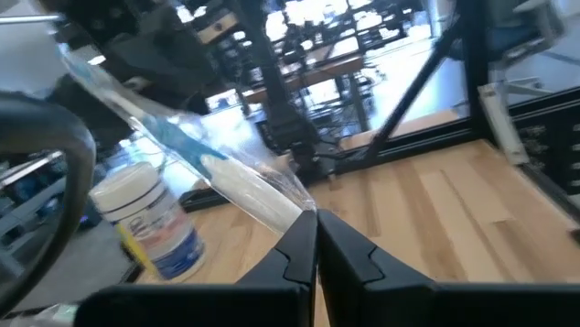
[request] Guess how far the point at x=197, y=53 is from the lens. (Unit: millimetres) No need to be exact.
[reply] Around 223 millimeters.
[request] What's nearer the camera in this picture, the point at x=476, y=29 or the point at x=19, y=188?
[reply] The point at x=476, y=29.
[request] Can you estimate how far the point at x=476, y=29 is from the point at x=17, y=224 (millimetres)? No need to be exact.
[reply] Around 3988 millimeters.
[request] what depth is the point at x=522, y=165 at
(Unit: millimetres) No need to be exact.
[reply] Around 476 millimeters.
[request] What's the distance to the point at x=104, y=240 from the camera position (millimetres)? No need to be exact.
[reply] Around 2940 millimeters.
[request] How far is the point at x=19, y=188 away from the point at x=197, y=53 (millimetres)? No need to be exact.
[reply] Around 3968 millimeters.
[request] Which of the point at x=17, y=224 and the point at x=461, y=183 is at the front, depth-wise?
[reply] The point at x=461, y=183.
